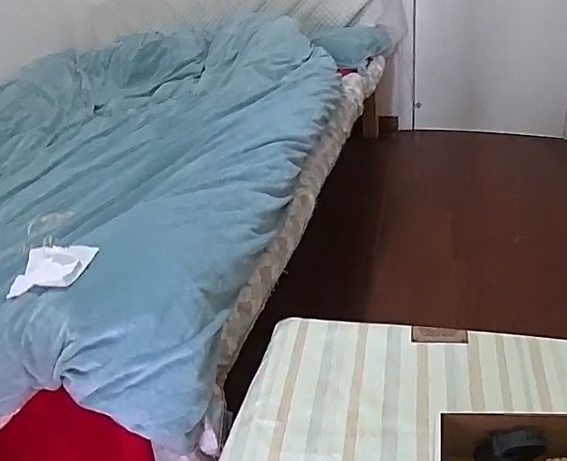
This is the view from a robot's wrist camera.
Pixel [258, 102] — depth? Answer: 3.9 ft
Camera distance of pixel [199, 451]? Answer: 2.0 ft
Which is farther away in this picture, pixel [500, 285] or pixel [554, 139]? Answer: Pixel [554, 139]
Need depth of pixel [251, 407] from the camera. Answer: 1.9 ft
What's the z-distance of pixel [96, 61] from the camera? Answer: 6.6 ft
Between pixel [251, 407] and pixel [258, 102], what's the distance? Answer: 2.6 ft
Along the viewing direction, how far away is pixel [483, 305]? Answer: 4.4 ft
Straight-line distance, pixel [199, 451] to pixel [96, 61]? Answer: 6.2 ft
